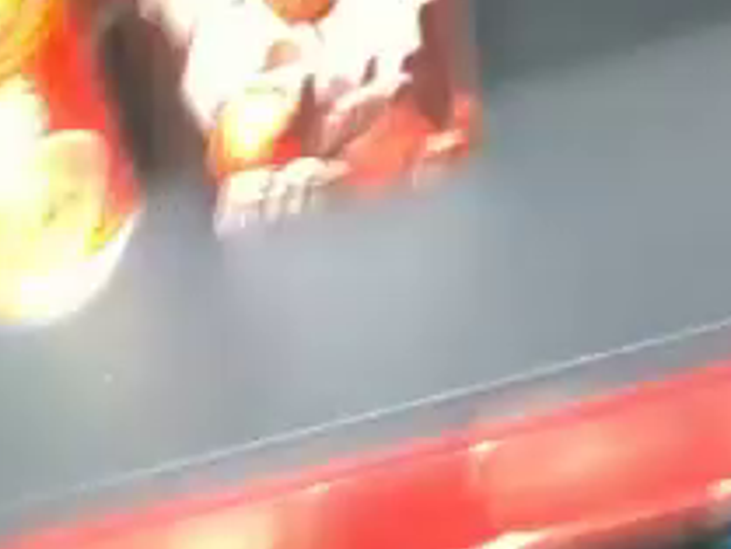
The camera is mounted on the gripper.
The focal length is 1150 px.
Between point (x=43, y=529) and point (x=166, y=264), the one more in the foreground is point (x=43, y=529).
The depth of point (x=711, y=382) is 31.1 cm.
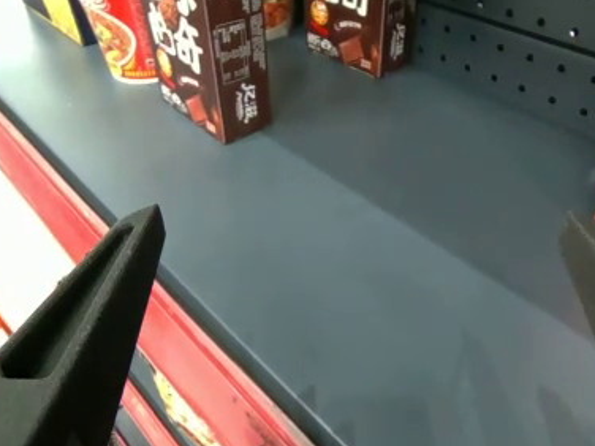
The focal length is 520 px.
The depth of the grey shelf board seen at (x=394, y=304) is 28.8 cm.
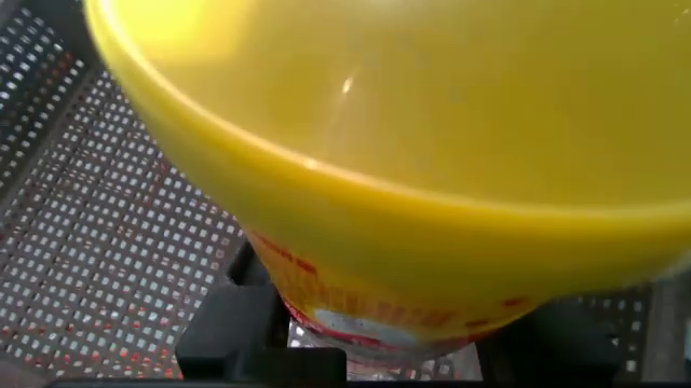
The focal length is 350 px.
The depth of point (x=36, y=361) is 29.0 cm.
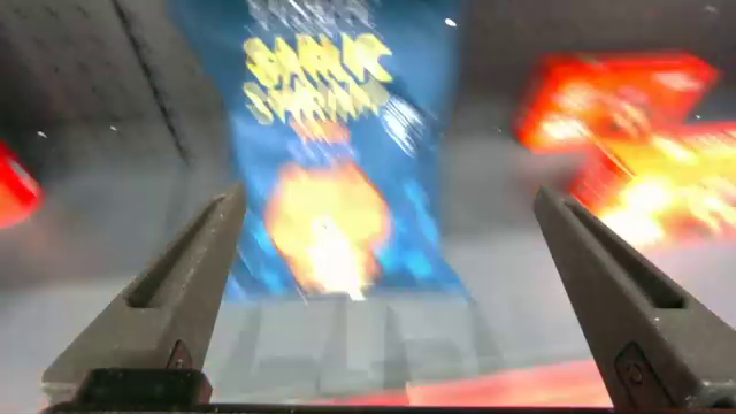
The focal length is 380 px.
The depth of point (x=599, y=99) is 46.0 cm.
